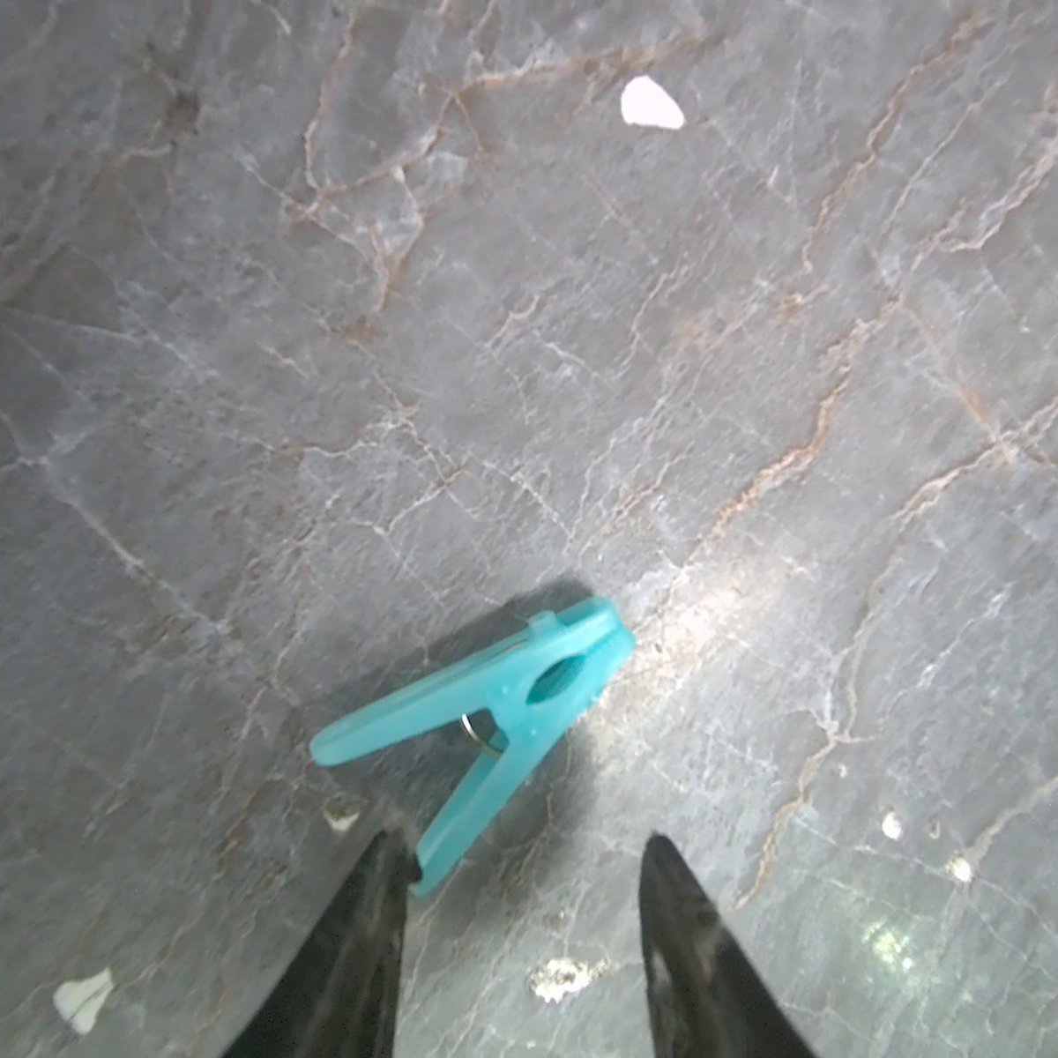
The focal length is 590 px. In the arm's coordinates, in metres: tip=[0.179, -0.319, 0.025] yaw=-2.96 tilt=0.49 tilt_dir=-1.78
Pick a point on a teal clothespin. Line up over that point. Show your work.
Teal clothespin: pixel (514, 685)
Where the gripper would land: (499, 812)
Gap right in the image ~ 0.001 m
Gap up in the image ~ 0.025 m
Image right, in the arm's axes = (cos(yaw), sin(yaw)) = (cos(-2.96), sin(-2.96)) = (-0.984, -0.181)
Image up, in the arm's axes = (-sin(yaw), cos(yaw)) = (0.181, -0.984)
Move = gap right * image right + gap up * image up = 0.001 * (-0.984, -0.181) + 0.025 * (0.181, -0.984) = (0.004, -0.025) m
New position = tip + move = (0.179, -0.319) + (0.004, -0.025) = (0.183, -0.344) m
Distance to move = sqrt(0.004**2 + (-0.025)**2) = 0.025 m
Lined up before moving (within 0.02 m)? 0.025 >= 0.02, so no
